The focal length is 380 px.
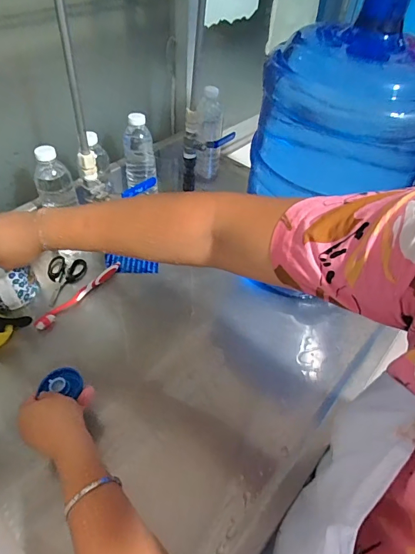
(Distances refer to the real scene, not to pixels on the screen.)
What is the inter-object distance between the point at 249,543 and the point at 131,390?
39.7 cm

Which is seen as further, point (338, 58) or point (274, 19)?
point (274, 19)

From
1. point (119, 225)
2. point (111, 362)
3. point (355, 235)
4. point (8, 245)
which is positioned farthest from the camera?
point (111, 362)

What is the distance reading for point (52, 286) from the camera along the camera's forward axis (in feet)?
2.260

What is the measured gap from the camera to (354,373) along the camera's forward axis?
598mm

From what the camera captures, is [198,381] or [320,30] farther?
[198,381]

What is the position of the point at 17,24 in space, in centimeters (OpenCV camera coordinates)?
(-37.0, -49.1, 73.5)

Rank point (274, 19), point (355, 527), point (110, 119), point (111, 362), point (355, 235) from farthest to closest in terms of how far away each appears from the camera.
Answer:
point (274, 19) → point (110, 119) → point (111, 362) → point (355, 235) → point (355, 527)

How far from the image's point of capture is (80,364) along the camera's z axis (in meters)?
0.727

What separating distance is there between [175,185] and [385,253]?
2.092ft

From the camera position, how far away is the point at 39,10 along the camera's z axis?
0.737 metres

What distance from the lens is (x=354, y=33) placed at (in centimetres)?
45.7

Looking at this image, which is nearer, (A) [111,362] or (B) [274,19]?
(A) [111,362]

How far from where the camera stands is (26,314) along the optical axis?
655 mm

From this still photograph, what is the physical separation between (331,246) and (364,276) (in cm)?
3.3

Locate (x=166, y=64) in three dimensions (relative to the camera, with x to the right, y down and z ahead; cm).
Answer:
(-9.3, -47.4, 84.5)

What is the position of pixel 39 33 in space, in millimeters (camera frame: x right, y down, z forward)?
(-335, -485, 752)

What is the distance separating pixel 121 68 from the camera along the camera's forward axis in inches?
34.18

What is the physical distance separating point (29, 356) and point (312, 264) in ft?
1.892

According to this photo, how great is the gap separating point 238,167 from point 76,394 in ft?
2.283

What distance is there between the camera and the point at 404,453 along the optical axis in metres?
0.236

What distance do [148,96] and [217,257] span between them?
672 millimetres

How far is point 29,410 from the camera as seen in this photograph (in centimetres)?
42.4
